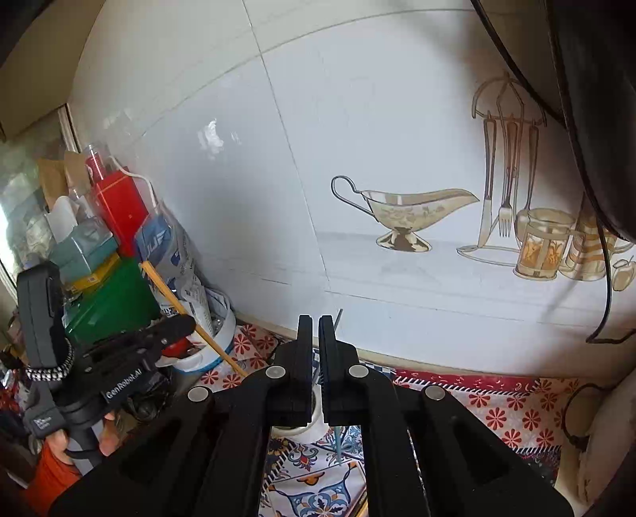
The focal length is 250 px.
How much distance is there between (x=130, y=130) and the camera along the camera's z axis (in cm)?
31.9

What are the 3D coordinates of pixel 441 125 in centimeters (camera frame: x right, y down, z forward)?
(9.8, -10.3, 14.4)

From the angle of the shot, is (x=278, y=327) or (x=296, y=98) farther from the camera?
(x=278, y=327)

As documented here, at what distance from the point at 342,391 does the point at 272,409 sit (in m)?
0.02

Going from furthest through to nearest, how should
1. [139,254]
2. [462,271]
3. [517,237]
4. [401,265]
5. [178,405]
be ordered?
1. [139,254]
2. [401,265]
3. [462,271]
4. [517,237]
5. [178,405]

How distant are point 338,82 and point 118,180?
19.62 inches

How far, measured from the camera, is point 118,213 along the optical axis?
0.41 m

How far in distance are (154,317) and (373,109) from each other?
58.8 cm

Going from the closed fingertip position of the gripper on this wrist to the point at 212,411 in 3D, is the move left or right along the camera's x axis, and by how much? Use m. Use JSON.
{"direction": "left", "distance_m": 0.031}

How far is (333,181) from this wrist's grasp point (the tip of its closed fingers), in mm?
150

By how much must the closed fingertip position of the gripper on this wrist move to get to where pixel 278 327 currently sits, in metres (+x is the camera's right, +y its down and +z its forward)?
(-0.066, 0.094, 0.347)

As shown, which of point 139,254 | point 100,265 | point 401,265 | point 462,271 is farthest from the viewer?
point 100,265

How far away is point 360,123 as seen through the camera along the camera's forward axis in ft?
0.57

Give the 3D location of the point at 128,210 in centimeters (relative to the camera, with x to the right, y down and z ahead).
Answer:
(-40.3, -11.6, 42.6)

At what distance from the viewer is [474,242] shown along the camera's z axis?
188 millimetres

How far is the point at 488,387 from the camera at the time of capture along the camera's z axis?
274 millimetres

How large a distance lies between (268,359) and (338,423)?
1.402ft

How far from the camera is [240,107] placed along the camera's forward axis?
0.694 feet

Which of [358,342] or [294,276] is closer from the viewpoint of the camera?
[294,276]

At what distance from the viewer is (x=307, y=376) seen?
7.9 cm

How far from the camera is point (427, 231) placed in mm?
208

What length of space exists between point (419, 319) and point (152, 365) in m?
0.29

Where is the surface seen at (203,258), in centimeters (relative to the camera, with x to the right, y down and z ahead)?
(-21.3, -0.8, 45.8)

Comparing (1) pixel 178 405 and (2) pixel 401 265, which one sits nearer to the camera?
(1) pixel 178 405

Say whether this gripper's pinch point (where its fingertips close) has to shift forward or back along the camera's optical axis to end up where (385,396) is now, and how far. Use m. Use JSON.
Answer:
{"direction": "back", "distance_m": 0.065}

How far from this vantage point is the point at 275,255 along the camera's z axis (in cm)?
34.0

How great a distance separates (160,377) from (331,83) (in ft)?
1.85
